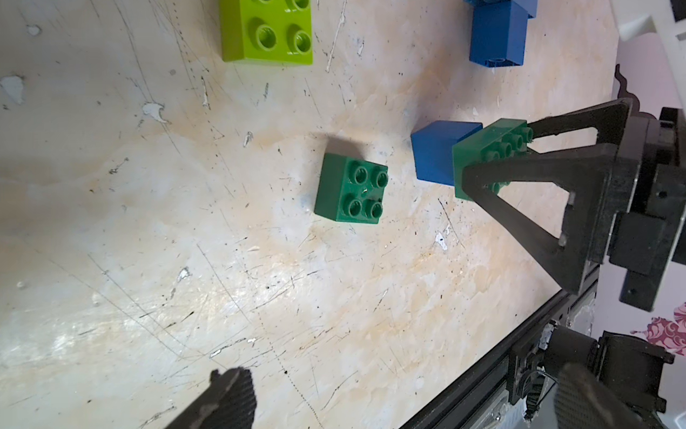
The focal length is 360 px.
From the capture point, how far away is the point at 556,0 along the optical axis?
0.355 m

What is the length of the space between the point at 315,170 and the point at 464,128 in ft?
0.335

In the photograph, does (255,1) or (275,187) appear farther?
(275,187)

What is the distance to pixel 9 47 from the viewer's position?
0.118m

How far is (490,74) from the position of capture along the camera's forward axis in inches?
11.44

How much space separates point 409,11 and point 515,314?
0.348 m

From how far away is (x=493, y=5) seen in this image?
0.805 ft

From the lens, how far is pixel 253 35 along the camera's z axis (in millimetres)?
138

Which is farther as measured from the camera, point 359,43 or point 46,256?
point 359,43

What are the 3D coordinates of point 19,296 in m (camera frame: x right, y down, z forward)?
(-0.099, 0.023, 0.133)

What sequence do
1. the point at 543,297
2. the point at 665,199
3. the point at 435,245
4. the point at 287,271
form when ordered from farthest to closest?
1. the point at 543,297
2. the point at 435,245
3. the point at 287,271
4. the point at 665,199

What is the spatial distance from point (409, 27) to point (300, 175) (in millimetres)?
115

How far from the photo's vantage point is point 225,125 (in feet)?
0.528

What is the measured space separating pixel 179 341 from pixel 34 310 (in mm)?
49

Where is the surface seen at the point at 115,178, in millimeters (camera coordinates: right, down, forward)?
(-78, -13, 142)

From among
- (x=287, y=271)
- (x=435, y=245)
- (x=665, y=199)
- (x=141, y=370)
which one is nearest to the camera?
(x=665, y=199)

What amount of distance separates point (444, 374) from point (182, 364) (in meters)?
0.233

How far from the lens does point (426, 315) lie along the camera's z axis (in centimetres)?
28.8

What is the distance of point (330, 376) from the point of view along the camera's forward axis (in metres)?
0.231

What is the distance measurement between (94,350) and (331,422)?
14.3 centimetres

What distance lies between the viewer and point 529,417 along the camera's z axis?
19.24 inches

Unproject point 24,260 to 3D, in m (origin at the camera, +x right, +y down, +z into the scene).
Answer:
(-0.097, 0.012, 0.132)

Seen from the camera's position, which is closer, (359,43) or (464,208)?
(359,43)
